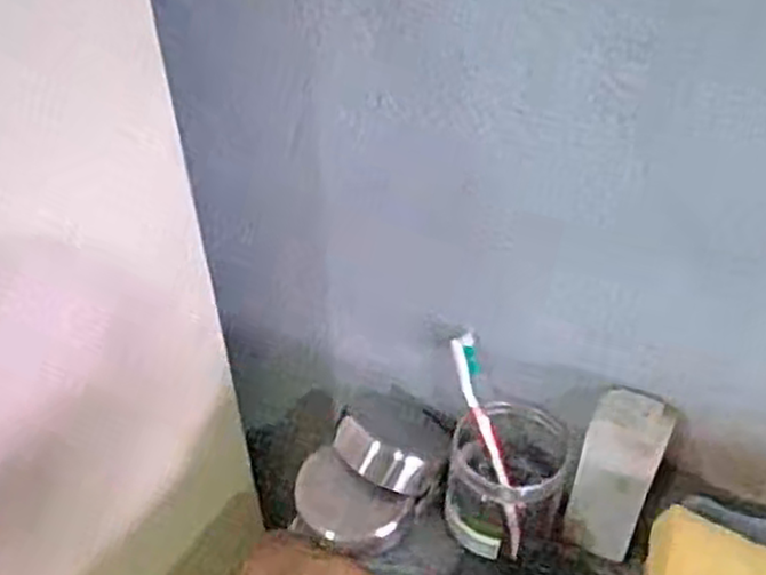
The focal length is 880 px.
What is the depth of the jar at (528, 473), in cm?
69.1
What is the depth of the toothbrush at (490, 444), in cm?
68.2
